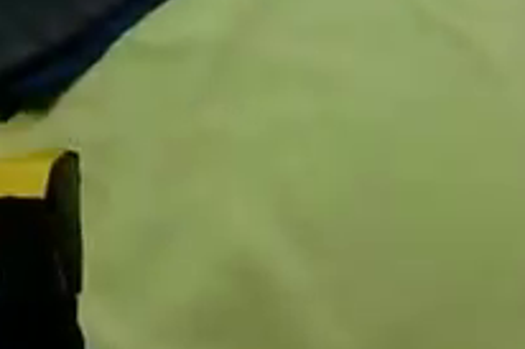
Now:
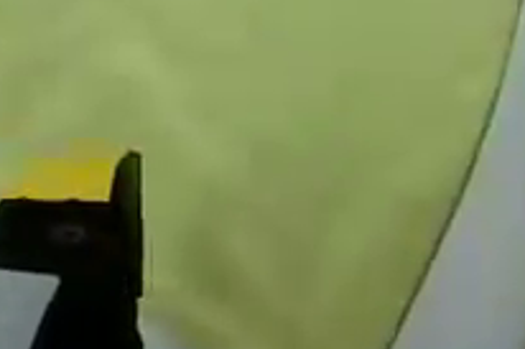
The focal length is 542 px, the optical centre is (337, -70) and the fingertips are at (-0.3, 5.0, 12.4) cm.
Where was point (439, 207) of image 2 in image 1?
out of view
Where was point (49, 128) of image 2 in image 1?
[174, 293]
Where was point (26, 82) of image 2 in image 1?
[145, 244]
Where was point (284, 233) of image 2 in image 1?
out of view
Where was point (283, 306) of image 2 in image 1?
out of view
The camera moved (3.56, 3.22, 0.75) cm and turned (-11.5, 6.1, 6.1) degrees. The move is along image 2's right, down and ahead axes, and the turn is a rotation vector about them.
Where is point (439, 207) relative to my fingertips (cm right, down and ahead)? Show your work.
Match in image 1: out of view, so can't triangulate
Depth ≈ 14.9 cm
Right of the camera ≈ 3.2 cm
Down from the camera ≈ 8.5 cm
From the fingertips = (right, down, depth) − fingertips = (3.2, 8.5, 14.9) − (-0.3, 5.0, 12.4) = (3.5, 3.5, 2.5) cm
Between the fingers? no
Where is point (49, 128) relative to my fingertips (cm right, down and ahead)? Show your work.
Match in image 1: (174, 293)
Lens distortion: too large to triangulate
Depth ≈ 15.2 cm
Right of the camera ≈ -9.5 cm
Down from the camera ≈ 6.6 cm
From the fingertips = (right, down, depth) − fingertips = (-9.5, 6.6, 15.2) − (-0.3, 5.0, 12.4) = (-9.2, 1.6, 2.8) cm
Between the fingers? no
